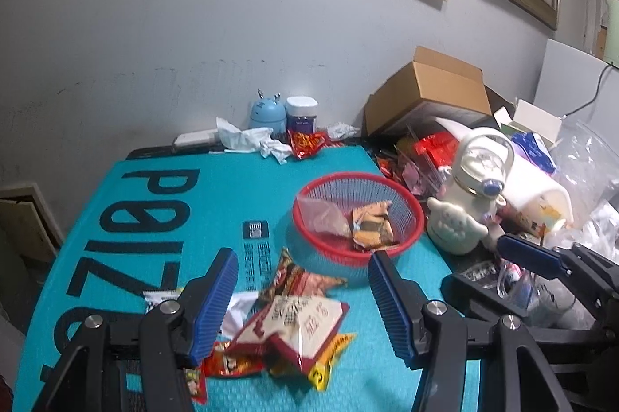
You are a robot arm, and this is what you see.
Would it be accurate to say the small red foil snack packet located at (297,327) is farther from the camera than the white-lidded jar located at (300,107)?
no
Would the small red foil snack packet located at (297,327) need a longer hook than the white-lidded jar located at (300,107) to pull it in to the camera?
no
